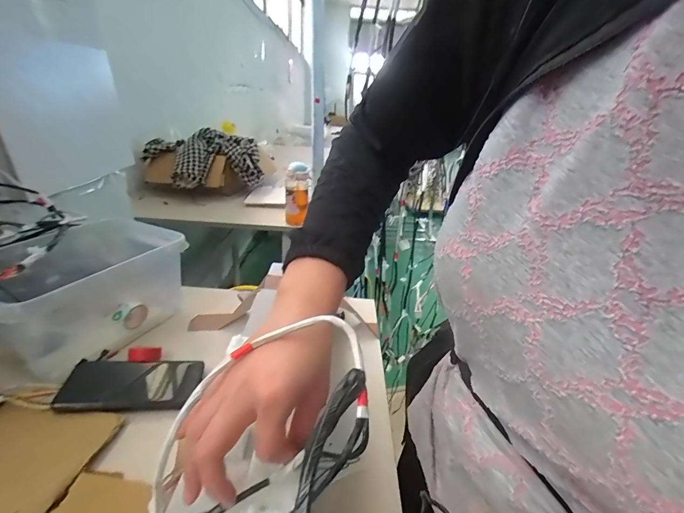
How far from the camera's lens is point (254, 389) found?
0.232 meters

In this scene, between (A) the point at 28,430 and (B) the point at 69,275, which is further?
(B) the point at 69,275

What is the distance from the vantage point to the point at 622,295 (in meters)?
0.148

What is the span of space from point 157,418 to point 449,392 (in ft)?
1.182

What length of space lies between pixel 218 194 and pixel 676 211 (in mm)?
1497

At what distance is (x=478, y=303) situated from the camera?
0.212 meters

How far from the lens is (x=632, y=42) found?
5.76 inches

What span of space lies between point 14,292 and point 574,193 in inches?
30.79

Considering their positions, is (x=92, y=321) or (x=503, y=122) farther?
(x=92, y=321)

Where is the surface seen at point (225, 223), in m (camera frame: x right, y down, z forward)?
(-0.397, -0.113, 1.187)

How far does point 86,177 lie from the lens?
2.010 metres

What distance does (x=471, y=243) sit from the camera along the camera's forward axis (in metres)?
0.213

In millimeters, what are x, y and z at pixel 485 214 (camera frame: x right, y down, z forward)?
(85, -25, 205)

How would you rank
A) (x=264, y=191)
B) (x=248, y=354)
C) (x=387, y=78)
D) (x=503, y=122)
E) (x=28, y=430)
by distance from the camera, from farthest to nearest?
1. (x=264, y=191)
2. (x=28, y=430)
3. (x=387, y=78)
4. (x=248, y=354)
5. (x=503, y=122)

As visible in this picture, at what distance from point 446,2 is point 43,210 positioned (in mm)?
840

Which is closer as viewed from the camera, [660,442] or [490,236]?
[660,442]

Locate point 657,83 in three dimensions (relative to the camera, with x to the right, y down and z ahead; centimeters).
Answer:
(12.5, -6.8, 13.7)

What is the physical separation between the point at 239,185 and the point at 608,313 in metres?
1.553

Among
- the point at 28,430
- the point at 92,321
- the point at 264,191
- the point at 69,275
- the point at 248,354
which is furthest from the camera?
the point at 264,191

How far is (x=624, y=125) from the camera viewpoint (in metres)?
0.145

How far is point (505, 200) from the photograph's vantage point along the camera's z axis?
0.639 ft

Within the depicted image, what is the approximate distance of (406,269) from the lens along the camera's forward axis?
3.062 feet

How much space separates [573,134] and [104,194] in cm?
117.9
